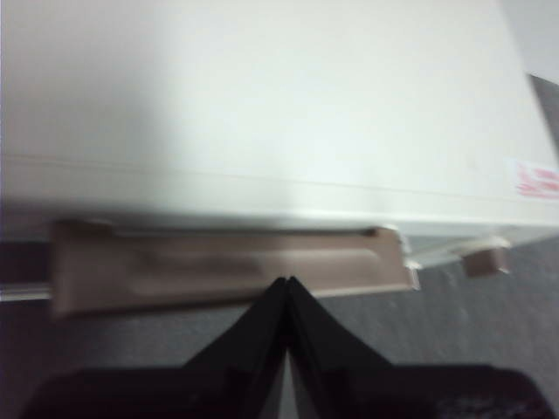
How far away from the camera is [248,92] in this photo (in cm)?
15.4

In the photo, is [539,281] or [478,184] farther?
[539,281]

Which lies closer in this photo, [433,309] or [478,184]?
[478,184]

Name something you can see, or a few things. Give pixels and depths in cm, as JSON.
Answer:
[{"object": "handle", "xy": [228, 273], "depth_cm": 13.6}, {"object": "red-printed label", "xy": [534, 179], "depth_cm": 23.8}]

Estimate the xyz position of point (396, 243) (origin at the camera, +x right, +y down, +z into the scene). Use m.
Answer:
(0.050, 0.015, 0.179)

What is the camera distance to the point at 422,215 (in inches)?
7.10

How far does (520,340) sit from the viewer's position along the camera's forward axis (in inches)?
20.17

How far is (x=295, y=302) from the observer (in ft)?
0.358

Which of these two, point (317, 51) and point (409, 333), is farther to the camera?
point (409, 333)

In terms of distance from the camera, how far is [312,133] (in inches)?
6.45

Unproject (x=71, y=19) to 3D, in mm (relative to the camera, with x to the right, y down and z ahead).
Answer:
(-70, -62, 129)

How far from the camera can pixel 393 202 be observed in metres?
0.174

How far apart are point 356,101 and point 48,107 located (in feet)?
0.404

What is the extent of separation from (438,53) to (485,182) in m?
0.079

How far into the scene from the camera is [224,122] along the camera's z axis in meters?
0.145

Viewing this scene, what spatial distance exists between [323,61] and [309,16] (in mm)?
24

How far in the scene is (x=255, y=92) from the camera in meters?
0.156

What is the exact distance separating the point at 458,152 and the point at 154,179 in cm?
15.8
